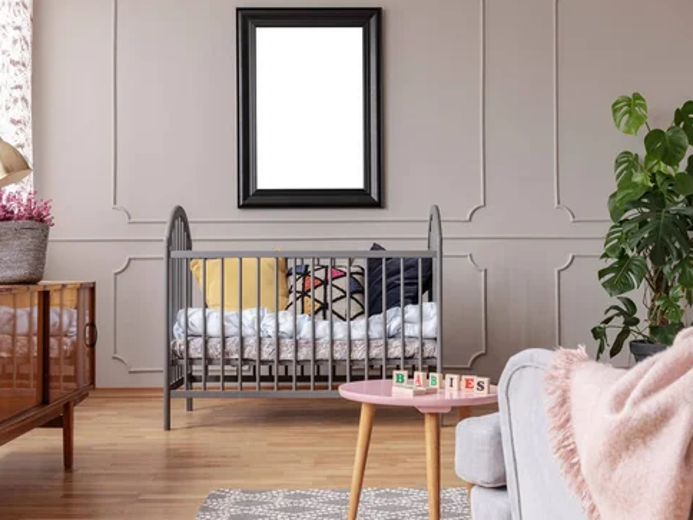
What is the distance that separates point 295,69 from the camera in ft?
13.8

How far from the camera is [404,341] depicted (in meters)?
3.38

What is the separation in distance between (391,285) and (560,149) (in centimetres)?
117

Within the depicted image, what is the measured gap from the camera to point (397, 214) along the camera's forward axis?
13.8 feet

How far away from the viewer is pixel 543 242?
421cm

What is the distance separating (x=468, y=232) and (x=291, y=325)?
3.94ft

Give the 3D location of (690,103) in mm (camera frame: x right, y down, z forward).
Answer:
(1573, -713, 3906)

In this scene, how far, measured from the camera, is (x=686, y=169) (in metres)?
3.88

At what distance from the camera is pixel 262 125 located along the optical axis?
423 centimetres

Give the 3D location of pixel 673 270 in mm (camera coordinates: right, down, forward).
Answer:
(1392, 43, 3643)

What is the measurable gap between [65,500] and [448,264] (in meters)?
2.35

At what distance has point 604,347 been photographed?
410cm

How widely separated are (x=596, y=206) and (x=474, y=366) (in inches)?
38.7

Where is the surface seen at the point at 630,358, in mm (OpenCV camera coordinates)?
(1390, 483, 4194)

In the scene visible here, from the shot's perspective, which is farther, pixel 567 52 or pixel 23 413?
pixel 567 52

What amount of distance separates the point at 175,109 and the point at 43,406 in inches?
84.3

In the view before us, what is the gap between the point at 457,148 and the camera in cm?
422

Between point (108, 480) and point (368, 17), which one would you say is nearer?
point (108, 480)

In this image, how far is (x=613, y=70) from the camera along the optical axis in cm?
422

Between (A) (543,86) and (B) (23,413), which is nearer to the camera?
(B) (23,413)

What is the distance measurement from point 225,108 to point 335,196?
0.70 metres
